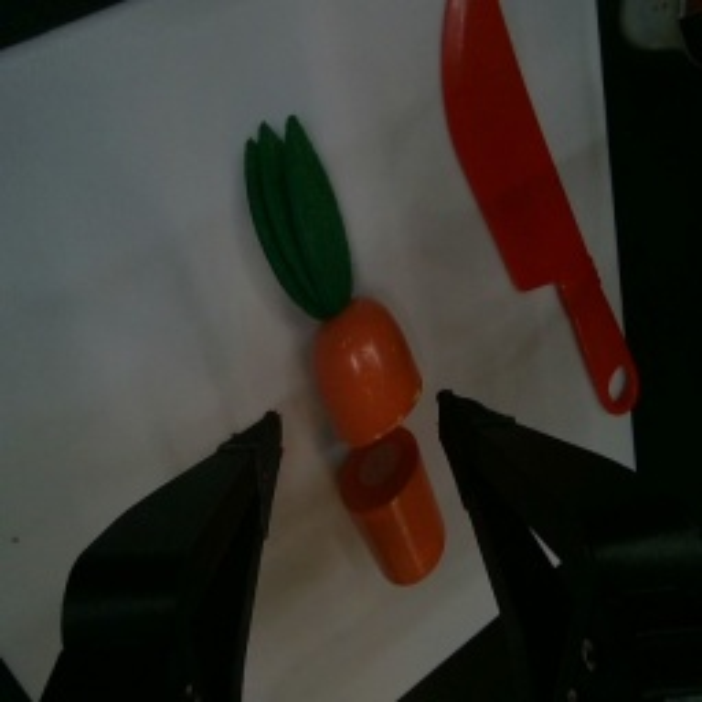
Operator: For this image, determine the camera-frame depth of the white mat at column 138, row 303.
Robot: Roughly 0.148 meters.
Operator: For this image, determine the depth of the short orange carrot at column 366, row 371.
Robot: Roughly 0.145 meters.
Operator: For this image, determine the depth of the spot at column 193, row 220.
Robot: Roughly 0.147 meters.
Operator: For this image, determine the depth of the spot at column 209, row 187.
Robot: Roughly 0.147 meters.
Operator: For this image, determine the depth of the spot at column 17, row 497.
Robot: Roughly 0.150 meters.
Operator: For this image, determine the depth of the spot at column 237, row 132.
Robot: Roughly 0.145 meters.
